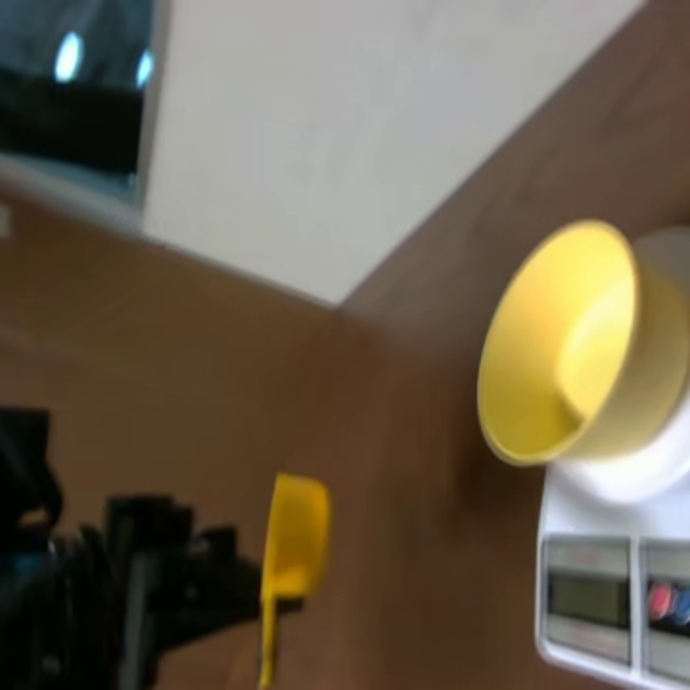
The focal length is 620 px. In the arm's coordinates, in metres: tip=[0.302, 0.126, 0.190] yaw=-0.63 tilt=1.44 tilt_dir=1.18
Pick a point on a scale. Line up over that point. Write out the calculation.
Scale: pixel (637, 524)
Spot straight below the gripper: right of the picture
Offset right in the picture ≈ -0.093 m
Offset up in the picture ≈ 0.118 m
Picture right, in the arm's axes = (cos(yaw), sin(yaw)) = (cos(-0.63), sin(-0.63)) = (0.808, -0.589)
Picture up, in the arm's axes = (-sin(yaw), cos(yaw)) = (0.589, 0.808)
Move = offset right · picture right + offset up · picture up = -0.093 · (0.808, -0.589) + 0.118 · (0.589, 0.808) = (-0.006, 0.150) m
New position = tip + move = (0.302, 0.126) + (-0.006, 0.150) = (0.296, 0.276) m
Distance to move = √((-0.006)² + 0.150²) = 0.150 m
Lined up already (within 0.02 m)? 0.150 ≥ 0.02, so no
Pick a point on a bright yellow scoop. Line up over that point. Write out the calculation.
Bright yellow scoop: pixel (298, 537)
Spot straight below the gripper: right of the picture
Offset right in the picture ≈ -0.197 m
Offset up in the picture ≈ 0.128 m
Picture right, in the arm's axes = (cos(yaw), sin(yaw)) = (cos(-0.63), sin(-0.63)) = (0.808, -0.589)
Picture up, in the arm's axes = (-sin(yaw), cos(yaw)) = (0.589, 0.808)
Move = offset right · picture right + offset up · picture up = -0.197 · (0.808, -0.589) + 0.128 · (0.589, 0.808) = (-0.084, 0.219) m
New position = tip + move = (0.302, 0.126) + (-0.084, 0.219) = (0.218, 0.345) m
Distance to move = √((-0.084)² + 0.219²) = 0.235 m
Lined up already (within 0.02 m)? 0.235 ≥ 0.02, so no
